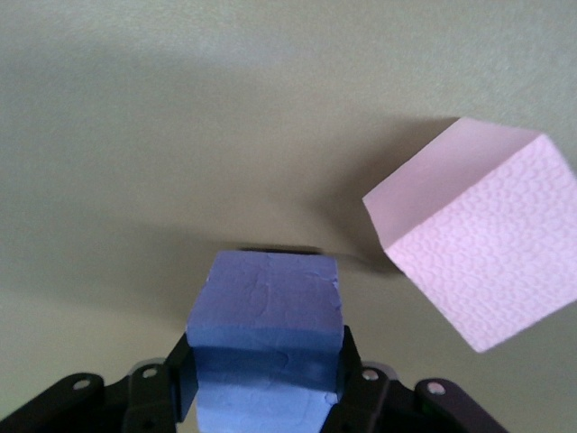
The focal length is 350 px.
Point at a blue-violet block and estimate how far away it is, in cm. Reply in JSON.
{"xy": [268, 316], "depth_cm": 13.6}
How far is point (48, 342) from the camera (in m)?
0.228
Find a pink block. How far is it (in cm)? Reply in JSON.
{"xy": [477, 240], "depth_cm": 11.6}
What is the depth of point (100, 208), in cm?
19.0
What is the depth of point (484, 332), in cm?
12.9
